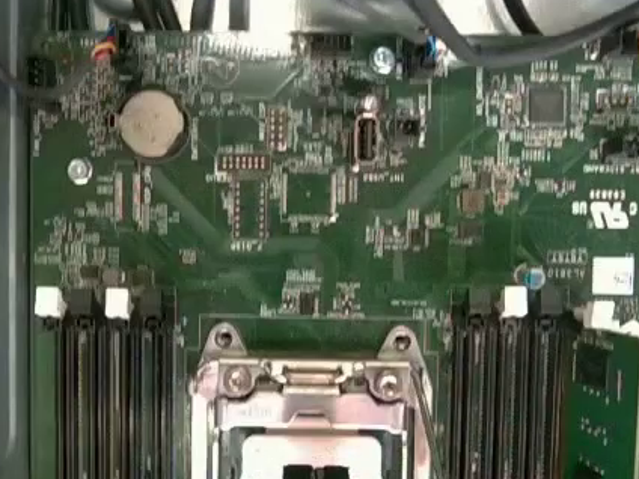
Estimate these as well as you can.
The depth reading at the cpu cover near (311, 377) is 7 inches.
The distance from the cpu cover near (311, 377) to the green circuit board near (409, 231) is 2 inches.
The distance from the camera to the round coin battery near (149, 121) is 7 inches.
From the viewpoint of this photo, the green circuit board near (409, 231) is 7 inches away.
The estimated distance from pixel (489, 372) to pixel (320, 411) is 2 inches.
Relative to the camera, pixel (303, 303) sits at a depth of 7 inches.
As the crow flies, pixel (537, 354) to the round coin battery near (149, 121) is 5 inches.
